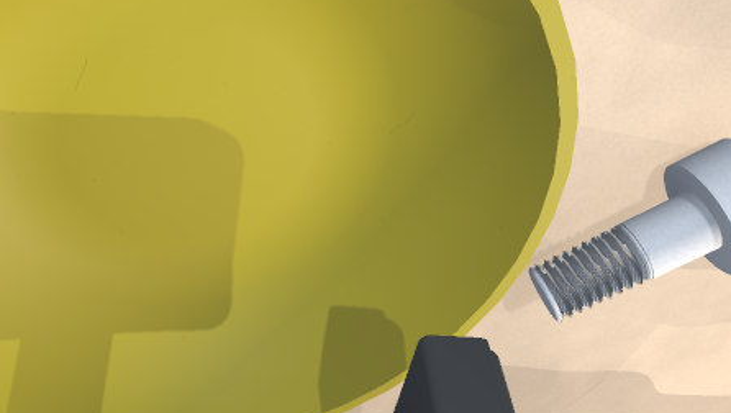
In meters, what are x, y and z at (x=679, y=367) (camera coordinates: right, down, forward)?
(0.111, 0.059, 0.260)

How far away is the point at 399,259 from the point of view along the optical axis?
153 mm

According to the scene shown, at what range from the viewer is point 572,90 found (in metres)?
0.113

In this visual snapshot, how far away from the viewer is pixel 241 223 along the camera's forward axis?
0.491 ft

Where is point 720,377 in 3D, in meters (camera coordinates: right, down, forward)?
(0.132, 0.066, 0.274)

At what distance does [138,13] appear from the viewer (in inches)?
4.48

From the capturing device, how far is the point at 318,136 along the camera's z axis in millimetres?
141

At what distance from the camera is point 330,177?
149 millimetres

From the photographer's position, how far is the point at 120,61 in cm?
11.8

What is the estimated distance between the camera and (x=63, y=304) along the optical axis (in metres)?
0.139
